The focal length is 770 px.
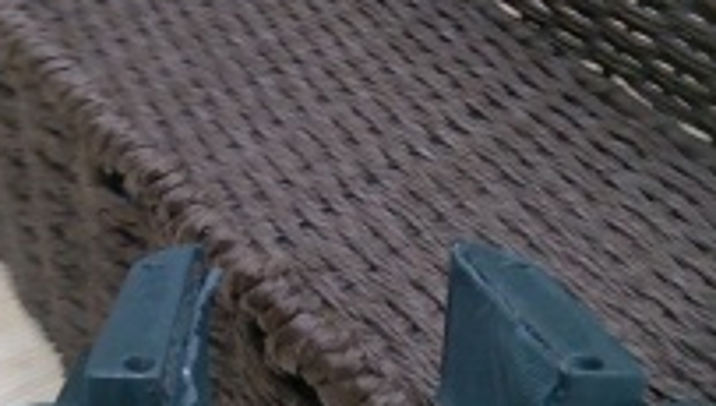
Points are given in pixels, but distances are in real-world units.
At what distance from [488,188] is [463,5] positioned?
0.366 feet

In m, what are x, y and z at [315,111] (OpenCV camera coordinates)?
(-0.018, -0.035, 0.305)

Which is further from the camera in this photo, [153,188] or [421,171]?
[421,171]

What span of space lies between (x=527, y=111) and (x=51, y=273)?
202 millimetres

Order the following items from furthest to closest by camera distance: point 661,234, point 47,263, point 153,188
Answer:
1. point 661,234
2. point 47,263
3. point 153,188

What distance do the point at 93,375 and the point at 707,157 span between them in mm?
299

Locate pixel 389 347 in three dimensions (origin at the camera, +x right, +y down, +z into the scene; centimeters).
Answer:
(0.9, 4.5, 23.7)

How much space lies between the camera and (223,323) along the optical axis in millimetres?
119

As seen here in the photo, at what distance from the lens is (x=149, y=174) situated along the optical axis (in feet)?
0.400

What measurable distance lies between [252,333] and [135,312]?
3.1cm

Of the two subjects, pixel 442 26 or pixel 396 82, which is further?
pixel 442 26

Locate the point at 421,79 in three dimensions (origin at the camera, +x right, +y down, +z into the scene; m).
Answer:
(0.025, -0.050, 0.327)

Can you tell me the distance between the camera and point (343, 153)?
291 millimetres

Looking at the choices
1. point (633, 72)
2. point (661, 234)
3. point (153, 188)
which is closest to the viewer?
point (153, 188)

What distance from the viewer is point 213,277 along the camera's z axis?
0.107 m

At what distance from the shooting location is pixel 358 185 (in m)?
0.282

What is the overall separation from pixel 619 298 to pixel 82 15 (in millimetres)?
240

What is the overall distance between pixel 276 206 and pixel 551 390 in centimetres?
19.9

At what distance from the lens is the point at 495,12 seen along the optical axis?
0.364 meters

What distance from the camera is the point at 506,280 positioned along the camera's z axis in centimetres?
9.4

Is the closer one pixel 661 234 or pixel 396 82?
pixel 661 234

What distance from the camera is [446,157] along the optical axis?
29.9cm

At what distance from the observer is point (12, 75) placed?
164 mm
